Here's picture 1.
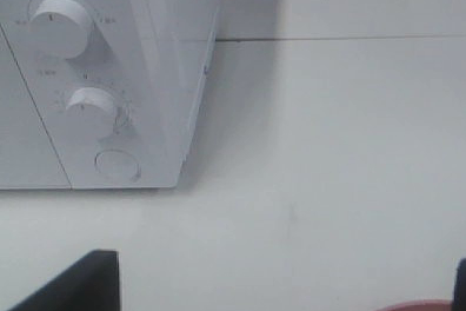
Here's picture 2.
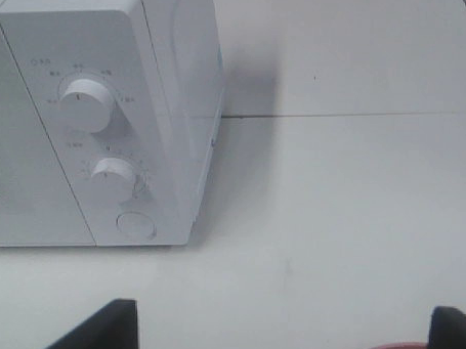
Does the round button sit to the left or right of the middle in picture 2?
Left.
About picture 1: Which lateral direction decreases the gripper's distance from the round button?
Left.
